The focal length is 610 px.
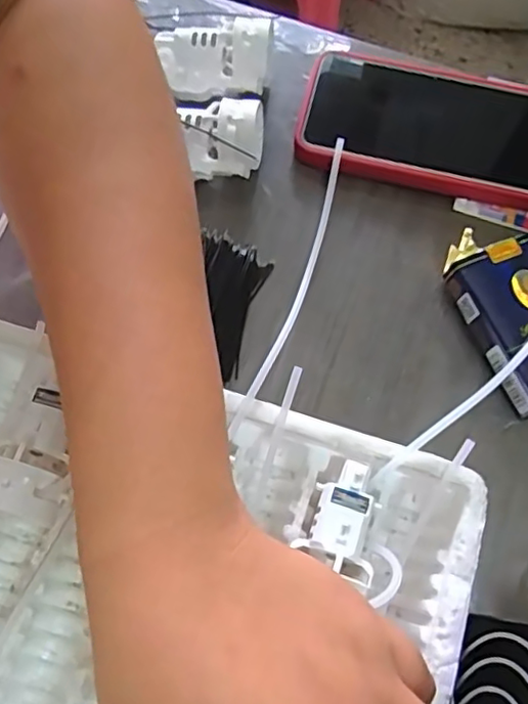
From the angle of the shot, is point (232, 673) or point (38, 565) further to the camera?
point (38, 565)

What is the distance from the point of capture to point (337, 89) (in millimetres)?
370

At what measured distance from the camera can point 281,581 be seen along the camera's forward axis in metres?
0.20

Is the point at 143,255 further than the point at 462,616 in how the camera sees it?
No

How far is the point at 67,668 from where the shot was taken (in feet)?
0.84

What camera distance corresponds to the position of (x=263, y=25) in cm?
34.4

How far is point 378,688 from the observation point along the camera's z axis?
0.608 feet

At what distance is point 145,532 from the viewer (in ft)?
0.59

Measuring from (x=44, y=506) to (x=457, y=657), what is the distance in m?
0.17

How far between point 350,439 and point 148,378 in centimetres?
9.9

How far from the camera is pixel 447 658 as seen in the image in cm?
23.0

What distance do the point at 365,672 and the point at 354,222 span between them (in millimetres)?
239

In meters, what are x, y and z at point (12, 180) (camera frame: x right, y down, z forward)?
(-0.099, -0.067, 0.241)

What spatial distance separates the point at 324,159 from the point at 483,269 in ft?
0.35

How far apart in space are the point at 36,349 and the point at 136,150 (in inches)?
4.00

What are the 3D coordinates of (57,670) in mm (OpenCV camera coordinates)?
(-89, 138, 256)

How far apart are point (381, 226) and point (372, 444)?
14.3 cm

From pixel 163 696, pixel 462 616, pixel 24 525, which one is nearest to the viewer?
pixel 163 696

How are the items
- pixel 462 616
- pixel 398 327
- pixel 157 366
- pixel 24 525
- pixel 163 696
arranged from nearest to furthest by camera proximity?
pixel 163 696 → pixel 157 366 → pixel 462 616 → pixel 24 525 → pixel 398 327

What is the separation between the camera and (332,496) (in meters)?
0.25

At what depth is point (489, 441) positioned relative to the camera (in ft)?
1.01

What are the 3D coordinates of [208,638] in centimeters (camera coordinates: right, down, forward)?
(-1.6, 8.3, 17.2)
